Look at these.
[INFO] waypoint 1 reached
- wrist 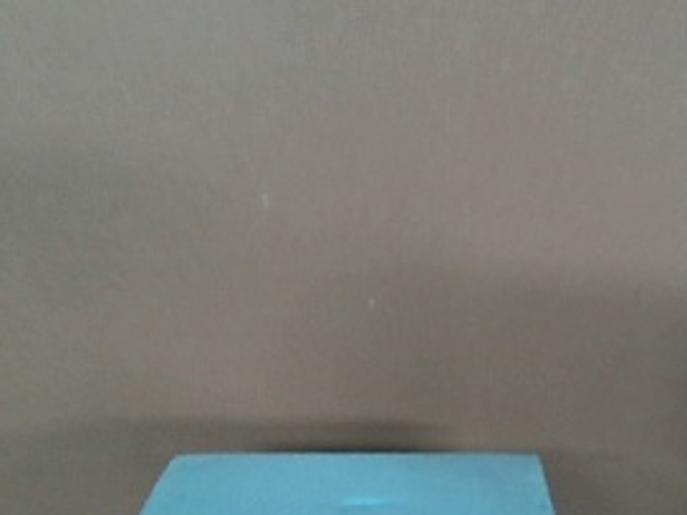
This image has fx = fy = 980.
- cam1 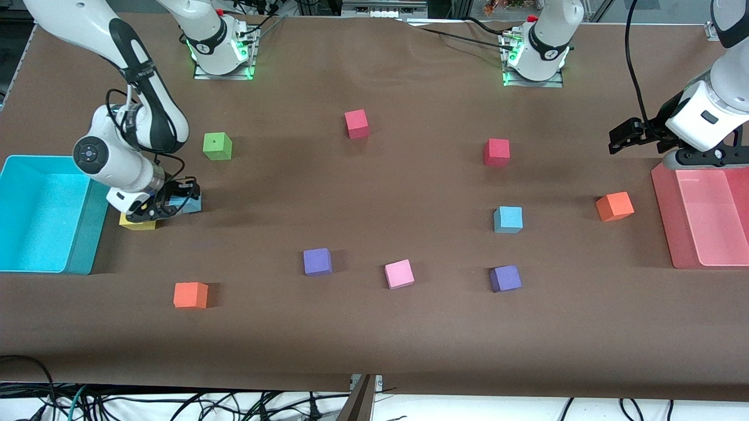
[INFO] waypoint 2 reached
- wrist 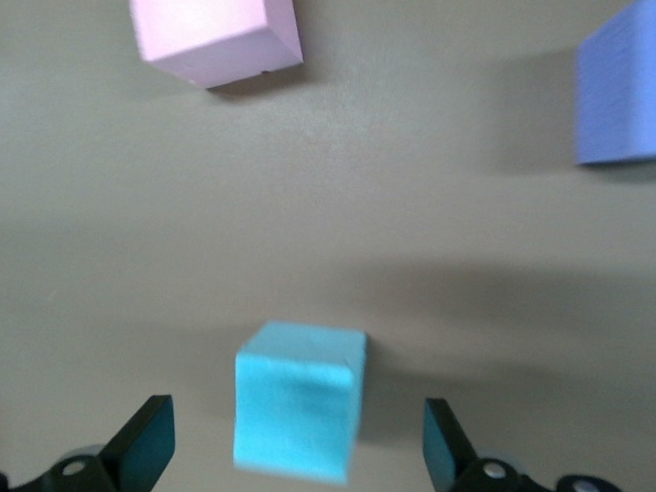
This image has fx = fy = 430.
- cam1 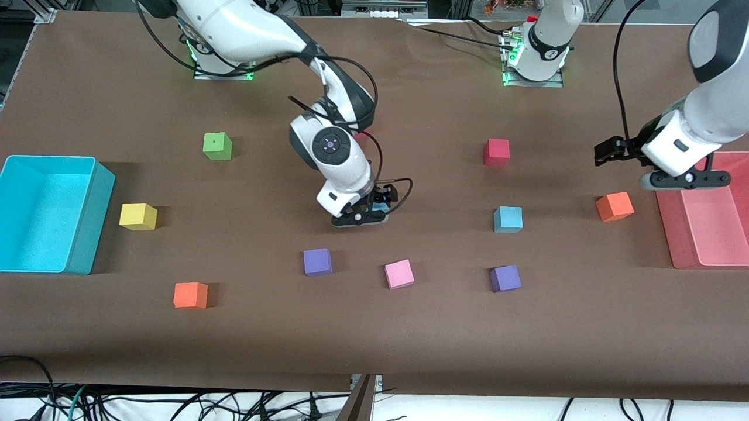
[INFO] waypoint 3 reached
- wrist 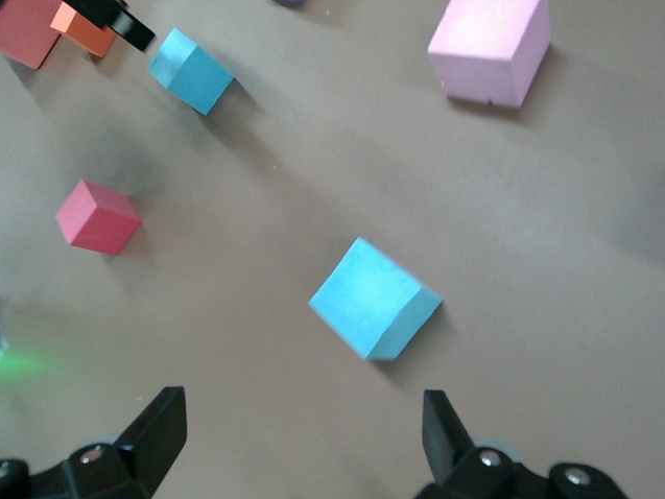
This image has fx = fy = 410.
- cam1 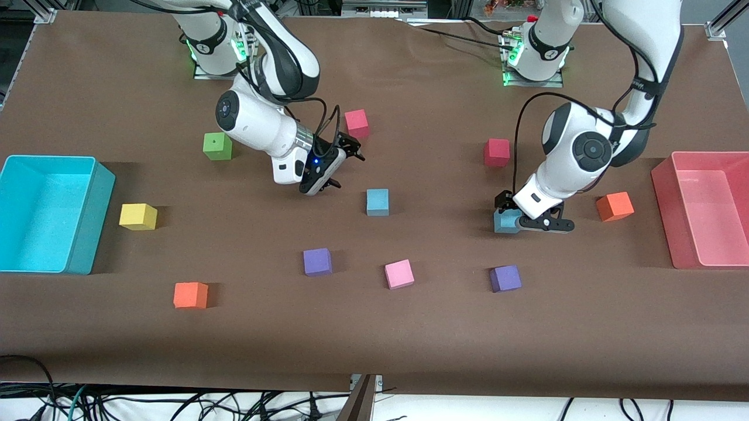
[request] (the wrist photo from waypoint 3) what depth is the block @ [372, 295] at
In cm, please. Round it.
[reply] 27 cm
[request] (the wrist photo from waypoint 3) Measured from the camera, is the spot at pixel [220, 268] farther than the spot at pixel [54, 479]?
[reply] yes
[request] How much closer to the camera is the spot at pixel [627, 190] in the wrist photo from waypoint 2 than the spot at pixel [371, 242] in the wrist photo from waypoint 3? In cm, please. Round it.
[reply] 12 cm
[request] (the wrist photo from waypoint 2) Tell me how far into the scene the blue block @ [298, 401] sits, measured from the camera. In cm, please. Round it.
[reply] 21 cm
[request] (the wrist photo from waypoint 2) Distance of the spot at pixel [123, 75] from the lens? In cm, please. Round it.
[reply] 28 cm
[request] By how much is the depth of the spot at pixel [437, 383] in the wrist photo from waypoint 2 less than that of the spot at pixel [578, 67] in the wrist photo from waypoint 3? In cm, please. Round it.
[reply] 5 cm
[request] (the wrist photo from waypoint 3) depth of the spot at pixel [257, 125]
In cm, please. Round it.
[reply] 45 cm
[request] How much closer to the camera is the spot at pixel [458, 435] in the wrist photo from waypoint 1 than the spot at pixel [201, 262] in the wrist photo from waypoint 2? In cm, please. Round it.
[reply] 9 cm
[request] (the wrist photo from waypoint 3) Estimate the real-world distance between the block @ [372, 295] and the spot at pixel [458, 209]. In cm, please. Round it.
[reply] 11 cm
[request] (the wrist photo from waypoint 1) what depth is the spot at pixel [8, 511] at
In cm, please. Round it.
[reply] 20 cm
